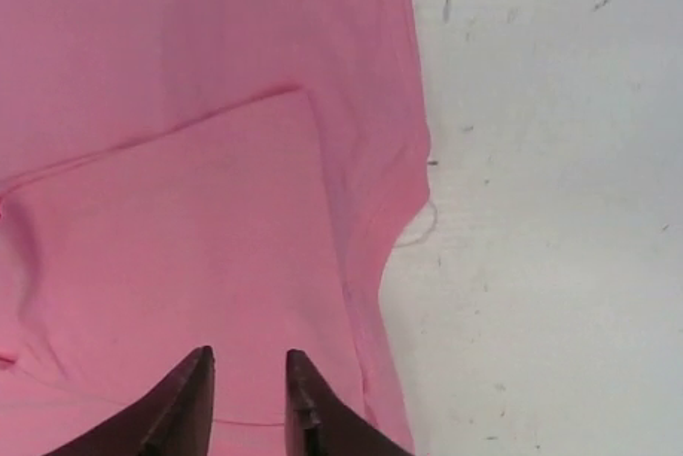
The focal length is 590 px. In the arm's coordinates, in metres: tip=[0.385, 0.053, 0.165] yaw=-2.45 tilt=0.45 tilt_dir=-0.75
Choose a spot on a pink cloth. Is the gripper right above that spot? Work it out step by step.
Pink cloth: pixel (185, 114)
Where the gripper would land: (280, 197)
Error right in the picture ~ -0.044 m
Error up in the picture ~ 0.039 m
Picture right, in the arm's axes = (cos(yaw), sin(yaw)) = (cos(-2.45), sin(-2.45)) = (-0.770, -0.638)
Picture up, in the arm's axes = (-sin(yaw), cos(yaw)) = (0.638, -0.770)
Move = error right * picture right + error up * picture up = -0.044 * (-0.770, -0.638) + 0.039 * (0.638, -0.770) = (0.059, -0.002) m
Target = tip + move = (0.385, 0.053) + (0.059, -0.002) = (0.444, 0.051) m
Length of the move = sqrt(0.059**2 + (-0.002)**2) = 0.059 m
Lined up (within 0.02 m)? 0.059 >= 0.02, so no
